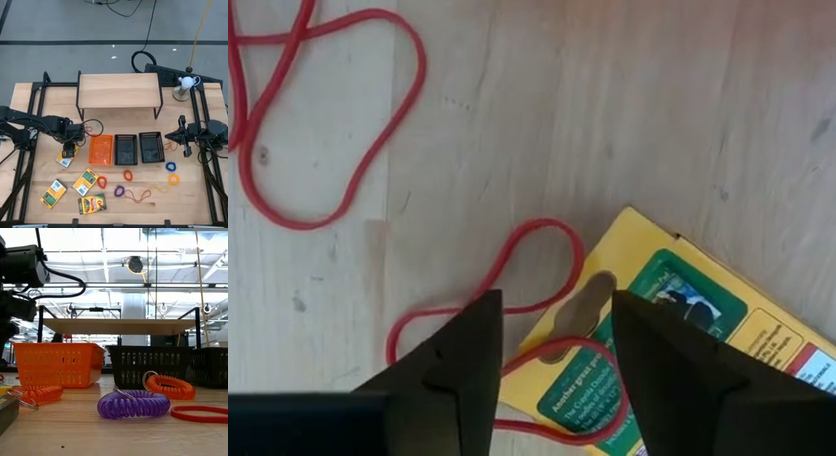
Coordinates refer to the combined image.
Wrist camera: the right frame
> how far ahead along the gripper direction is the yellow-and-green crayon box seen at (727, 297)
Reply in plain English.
Approximately 0.5 inches.
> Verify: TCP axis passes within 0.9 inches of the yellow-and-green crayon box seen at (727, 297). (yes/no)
no
